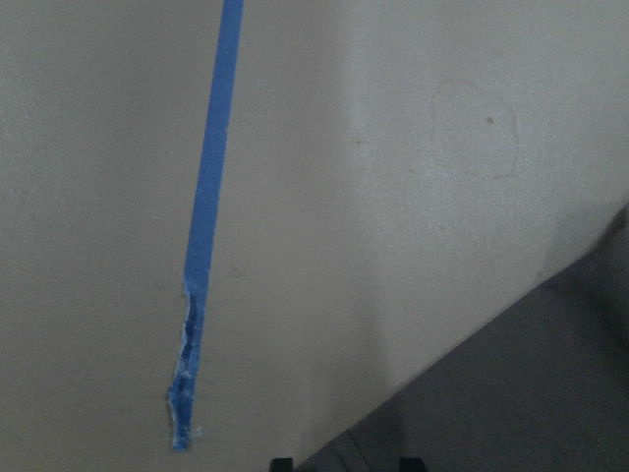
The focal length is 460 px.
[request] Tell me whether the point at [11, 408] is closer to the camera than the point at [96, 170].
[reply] Yes.
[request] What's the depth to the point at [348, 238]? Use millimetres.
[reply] Maybe 187 millimetres.
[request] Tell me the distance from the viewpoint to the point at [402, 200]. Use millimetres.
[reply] About 193 millimetres from the camera.
